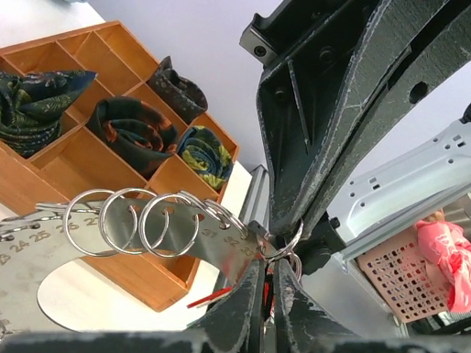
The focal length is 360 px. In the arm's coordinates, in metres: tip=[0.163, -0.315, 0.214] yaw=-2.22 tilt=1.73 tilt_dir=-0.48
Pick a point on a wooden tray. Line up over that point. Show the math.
Wooden tray: pixel (61, 170)
Going straight down, the gripper lands at: (268, 265)
Error right in the image ≈ -0.092 m
Error up in the image ≈ 0.206 m
Image right, in the arm's axes = (cos(yaw), sin(yaw)) = (cos(-2.22), sin(-2.22)) = (-0.605, -0.797)
Image up, in the arm's axes = (-sin(yaw), cos(yaw)) = (0.797, -0.605)
Move = error right × image right + error up × image up = -0.092 × (-0.605, -0.797) + 0.206 × (0.797, -0.605) = (0.220, -0.051) m
Goal = tip + move = (0.163, -0.315) + (0.220, -0.051) = (0.383, -0.366) m
Distance to move = √(0.220² + (-0.051)²) = 0.226 m
Lined up before moving (within 0.02 m)? 0.226 ≥ 0.02, so no
